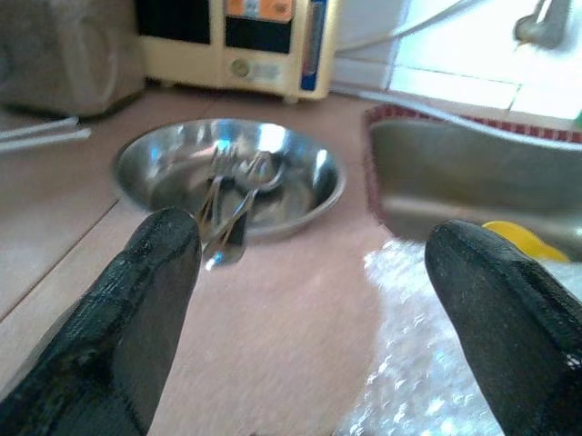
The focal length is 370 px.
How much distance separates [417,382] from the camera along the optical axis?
0.15 metres

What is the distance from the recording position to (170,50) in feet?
1.34

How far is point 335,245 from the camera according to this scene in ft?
0.84

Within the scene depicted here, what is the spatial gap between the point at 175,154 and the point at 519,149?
465mm

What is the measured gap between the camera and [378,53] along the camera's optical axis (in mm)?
549

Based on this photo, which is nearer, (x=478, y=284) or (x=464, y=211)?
(x=478, y=284)

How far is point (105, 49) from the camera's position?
1.127 ft

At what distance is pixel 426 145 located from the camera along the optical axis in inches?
20.66

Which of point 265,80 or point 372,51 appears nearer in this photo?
point 265,80

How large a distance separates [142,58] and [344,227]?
0.31 meters

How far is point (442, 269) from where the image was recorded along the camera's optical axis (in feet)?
0.31

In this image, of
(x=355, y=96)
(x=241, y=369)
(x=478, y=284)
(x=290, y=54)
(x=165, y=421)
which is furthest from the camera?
(x=355, y=96)

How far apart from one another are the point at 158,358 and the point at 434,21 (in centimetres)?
58.4

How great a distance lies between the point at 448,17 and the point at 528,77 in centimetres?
15.6

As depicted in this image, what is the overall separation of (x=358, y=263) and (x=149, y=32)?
0.35 m

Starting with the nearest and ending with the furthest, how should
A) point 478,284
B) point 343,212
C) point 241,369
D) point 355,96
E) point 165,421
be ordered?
point 478,284, point 165,421, point 241,369, point 343,212, point 355,96

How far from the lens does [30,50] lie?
12.43 inches

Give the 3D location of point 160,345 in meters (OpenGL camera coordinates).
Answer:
(-0.027, -0.026, -0.073)

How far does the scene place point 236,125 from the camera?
1.072ft

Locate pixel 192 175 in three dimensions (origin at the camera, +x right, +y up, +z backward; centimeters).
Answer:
(-8.3, 3.2, -29.5)

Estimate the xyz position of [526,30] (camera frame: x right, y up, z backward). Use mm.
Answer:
(320, 257, -506)

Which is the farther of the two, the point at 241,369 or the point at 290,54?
the point at 290,54

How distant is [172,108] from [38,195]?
0.19 meters
